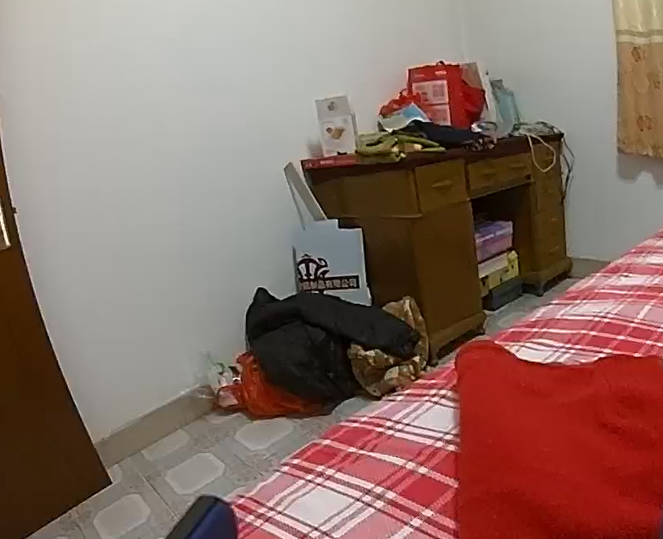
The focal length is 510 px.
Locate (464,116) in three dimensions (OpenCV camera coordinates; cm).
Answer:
(58.5, -72.9, 225.8)

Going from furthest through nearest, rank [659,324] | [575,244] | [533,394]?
[575,244], [659,324], [533,394]

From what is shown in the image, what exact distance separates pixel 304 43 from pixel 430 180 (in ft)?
2.756

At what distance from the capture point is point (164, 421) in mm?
1728

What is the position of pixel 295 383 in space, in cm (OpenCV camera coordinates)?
(-12.3, 36.7, 164.2)

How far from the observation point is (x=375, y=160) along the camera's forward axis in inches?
67.51

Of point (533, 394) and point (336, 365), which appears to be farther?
point (336, 365)

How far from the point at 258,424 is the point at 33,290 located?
873mm

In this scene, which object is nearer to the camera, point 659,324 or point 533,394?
point 533,394

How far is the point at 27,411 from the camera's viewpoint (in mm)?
1308

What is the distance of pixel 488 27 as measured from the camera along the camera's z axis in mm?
2439

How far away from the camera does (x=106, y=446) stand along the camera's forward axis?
159.6 centimetres

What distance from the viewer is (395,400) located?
533 mm

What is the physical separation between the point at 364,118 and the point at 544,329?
179.6 centimetres

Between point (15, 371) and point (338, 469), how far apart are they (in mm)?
1297

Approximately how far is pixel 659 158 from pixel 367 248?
54.78 inches

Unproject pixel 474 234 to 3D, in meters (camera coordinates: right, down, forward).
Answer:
(0.566, -0.146, 1.995)

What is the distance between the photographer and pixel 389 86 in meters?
2.282

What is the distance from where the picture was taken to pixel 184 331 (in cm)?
181.8

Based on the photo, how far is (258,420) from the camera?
169.5cm

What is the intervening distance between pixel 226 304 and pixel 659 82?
79.91 inches

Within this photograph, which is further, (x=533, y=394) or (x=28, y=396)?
(x=28, y=396)

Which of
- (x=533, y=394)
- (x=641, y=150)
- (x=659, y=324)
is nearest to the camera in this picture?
(x=533, y=394)
